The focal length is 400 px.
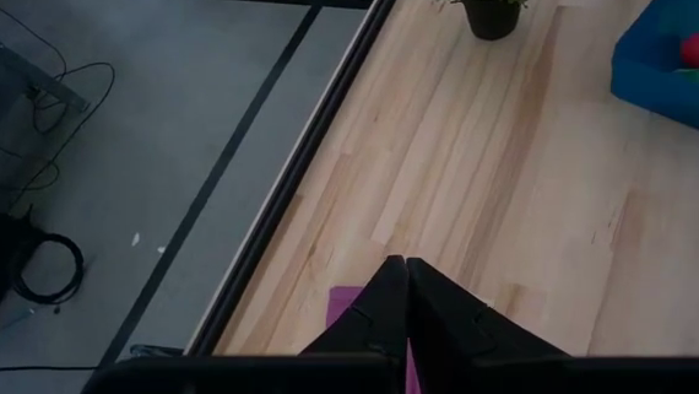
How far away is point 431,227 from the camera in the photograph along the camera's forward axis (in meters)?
0.468

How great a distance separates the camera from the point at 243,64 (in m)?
2.149

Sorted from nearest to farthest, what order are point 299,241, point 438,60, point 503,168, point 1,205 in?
point 503,168, point 299,241, point 438,60, point 1,205

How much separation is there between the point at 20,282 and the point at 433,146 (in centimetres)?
192.5

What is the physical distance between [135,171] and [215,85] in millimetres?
597

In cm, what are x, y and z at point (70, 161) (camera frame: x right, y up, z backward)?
(-153.7, 19.5, -225.2)

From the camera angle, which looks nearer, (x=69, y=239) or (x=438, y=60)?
(x=438, y=60)

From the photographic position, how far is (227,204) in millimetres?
1745

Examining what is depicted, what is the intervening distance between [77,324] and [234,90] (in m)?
1.283

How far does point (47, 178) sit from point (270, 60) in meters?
1.401

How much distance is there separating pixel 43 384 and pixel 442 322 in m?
2.159

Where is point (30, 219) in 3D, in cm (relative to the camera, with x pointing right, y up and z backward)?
(-167.7, -11.7, -214.4)

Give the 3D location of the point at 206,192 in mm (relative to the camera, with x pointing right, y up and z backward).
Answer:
(-640, 21, -1815)

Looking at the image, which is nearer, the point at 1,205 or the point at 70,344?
the point at 70,344

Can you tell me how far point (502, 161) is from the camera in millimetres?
473

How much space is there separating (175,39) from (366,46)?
7.364ft

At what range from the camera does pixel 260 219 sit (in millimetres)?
539

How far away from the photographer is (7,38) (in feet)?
10.394

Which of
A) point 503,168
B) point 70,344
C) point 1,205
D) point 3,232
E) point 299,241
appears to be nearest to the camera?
point 503,168

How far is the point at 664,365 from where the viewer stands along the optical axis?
0.108 feet

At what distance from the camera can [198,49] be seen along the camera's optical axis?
2350 mm

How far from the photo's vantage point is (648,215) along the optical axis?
391 millimetres

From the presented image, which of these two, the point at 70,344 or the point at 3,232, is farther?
the point at 3,232
